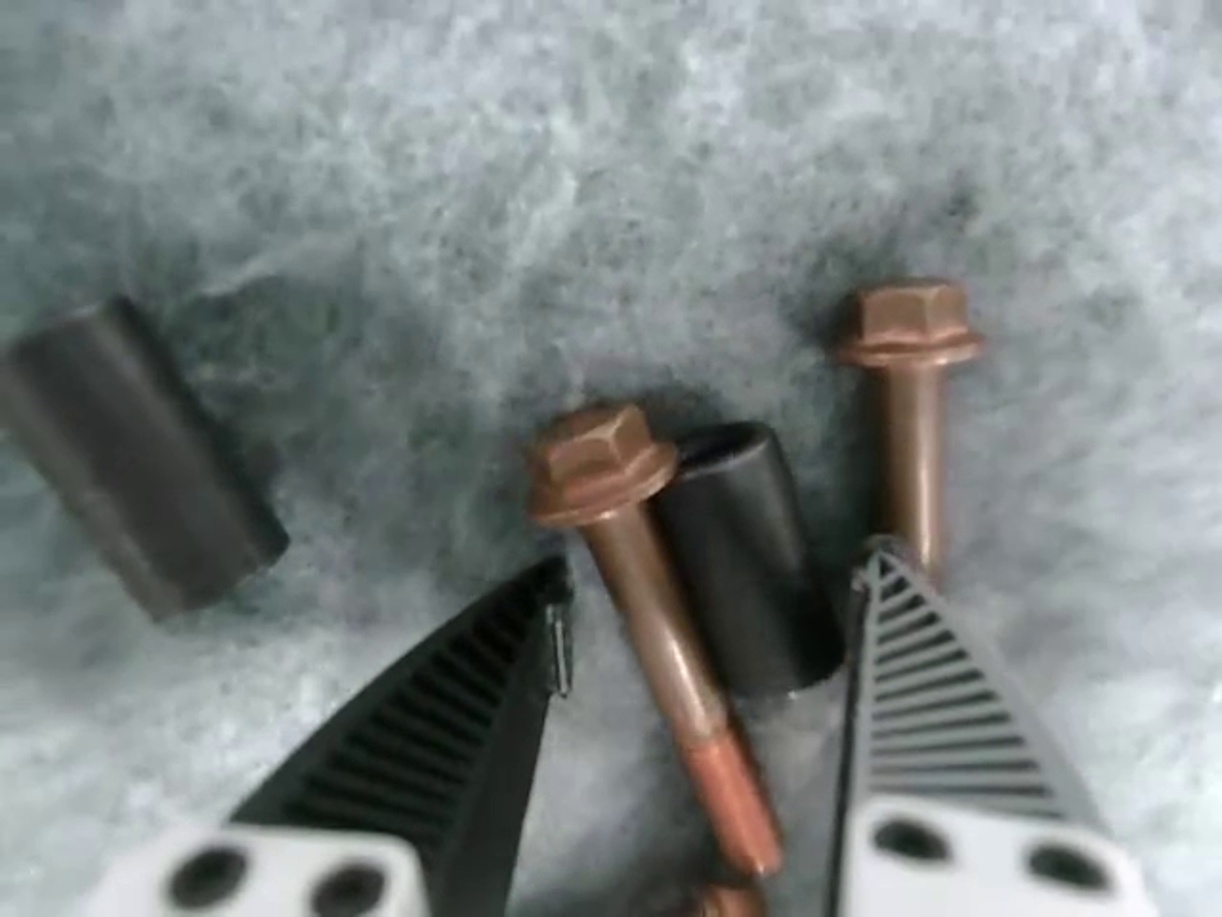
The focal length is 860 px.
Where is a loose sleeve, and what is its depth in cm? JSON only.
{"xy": [755, 554], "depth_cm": 11.4}
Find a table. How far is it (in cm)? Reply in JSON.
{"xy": [573, 153], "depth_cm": 11.0}
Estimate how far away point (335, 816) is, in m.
0.083
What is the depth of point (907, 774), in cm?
8.2
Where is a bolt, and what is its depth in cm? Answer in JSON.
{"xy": [650, 612], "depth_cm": 11.7}
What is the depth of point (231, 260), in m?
0.105
